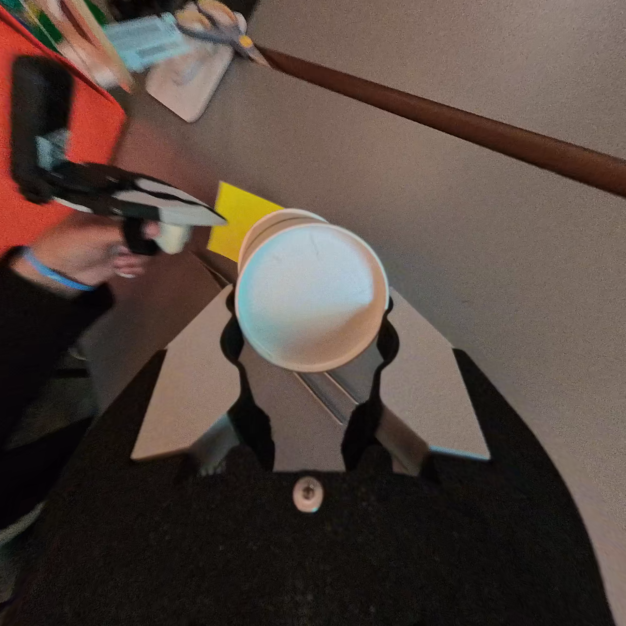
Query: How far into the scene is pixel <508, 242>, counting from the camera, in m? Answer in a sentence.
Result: Relative to the camera, pixel <508, 242> sits at a depth of 0.190 meters.
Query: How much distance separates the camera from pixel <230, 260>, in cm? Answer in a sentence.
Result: From where the picture was taken, pixel <230, 260> is about 33.5 centimeters away.
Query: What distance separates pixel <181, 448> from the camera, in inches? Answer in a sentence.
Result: Seen from the camera, pixel <181, 448> lies at a depth of 2.4 inches.
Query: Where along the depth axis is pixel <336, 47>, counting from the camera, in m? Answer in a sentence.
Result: The camera is separated from pixel <336, 47> by 0.297 meters.
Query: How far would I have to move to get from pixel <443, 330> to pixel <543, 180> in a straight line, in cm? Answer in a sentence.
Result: The distance of pixel <443, 330> from pixel <543, 180> is about 12.5 centimeters.
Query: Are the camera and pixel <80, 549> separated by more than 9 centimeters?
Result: Nope
